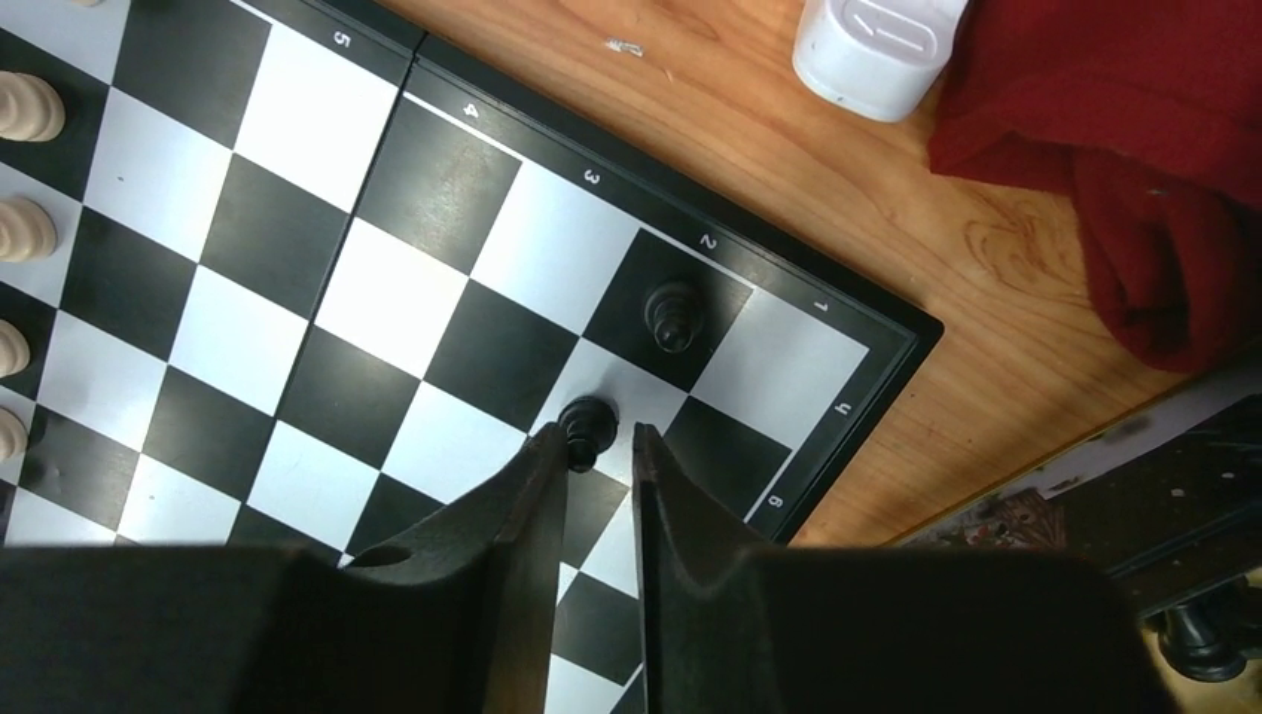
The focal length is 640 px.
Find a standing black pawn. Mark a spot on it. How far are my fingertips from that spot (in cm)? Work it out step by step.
Where the fingertips would meet: at (599, 437), depth ≈ 14.9 cm
Standing black pawn: at (588, 423), depth ≈ 16.2 cm
Ahead = object depth - fingertip depth = 16.2 - 14.9 = 1.3 cm
Right of the fingertips ≈ -0.3 cm
Down from the fingertips ≈ -0.2 cm
Total distance = sqrt(ahead^2 + right^2 + down^2) = sqrt(1.3^2 + (-0.3)^2 + (-0.2)^2) = 1.3 cm
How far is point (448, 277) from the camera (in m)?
0.161
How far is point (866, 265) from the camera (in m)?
0.169
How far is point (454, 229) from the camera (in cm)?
15.7
